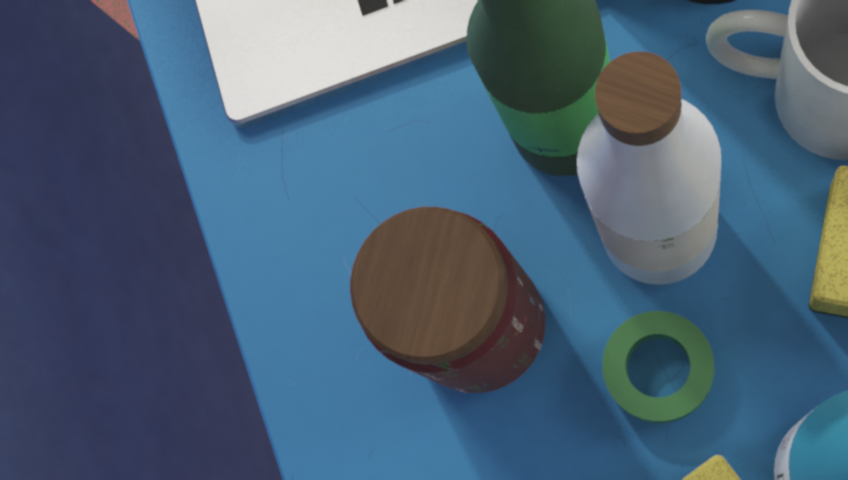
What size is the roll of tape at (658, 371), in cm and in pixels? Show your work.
Physical size ≈ 5.5 cm
Edges: (658, 311), (658, 422)
Size in the image = 422 − 311 = 111 px
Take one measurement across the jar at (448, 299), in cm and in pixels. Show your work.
Physical size ≈ 7.2 cm
Edges: (413, 371), (486, 226)
Size in the image = √((486 − 413)² + (371 − 226)²) = 162 px
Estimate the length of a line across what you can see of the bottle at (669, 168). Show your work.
Physical size ≈ 5.9 cm
Edges: (577, 168), (720, 168)
Size in the image = 720 − 577 = 143 px
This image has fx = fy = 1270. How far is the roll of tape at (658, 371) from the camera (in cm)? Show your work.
Depth = focal length × physical size ÷ size in the image = 1270 × 5.5 ÷ 111 = 62.9 cm
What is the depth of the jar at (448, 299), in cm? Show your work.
Depth = focal length × physical size ÷ size in the image = 1270 × 7.2 ÷ 162 = 56.4 cm
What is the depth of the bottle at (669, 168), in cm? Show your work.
Depth = focal length × physical size ÷ size in the image = 1270 × 5.9 ÷ 143 = 52.4 cm
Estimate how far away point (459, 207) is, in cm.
69.2
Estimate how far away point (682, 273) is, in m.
0.642
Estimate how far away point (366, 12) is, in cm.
71.2
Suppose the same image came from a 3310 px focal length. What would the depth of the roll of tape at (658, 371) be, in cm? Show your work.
Depth = focal length × physical size ÷ size in the image = 3310 × 5.5 ÷ 111 = 164.0 cm
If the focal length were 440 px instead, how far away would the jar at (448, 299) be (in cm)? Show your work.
Depth = focal length × physical size ÷ size in the image = 440 × 7.2 ÷ 162 = 19.6 cm
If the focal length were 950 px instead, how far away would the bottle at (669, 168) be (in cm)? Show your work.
Depth = focal length × physical size ÷ size in the image = 950 × 5.9 ÷ 143 = 39.2 cm
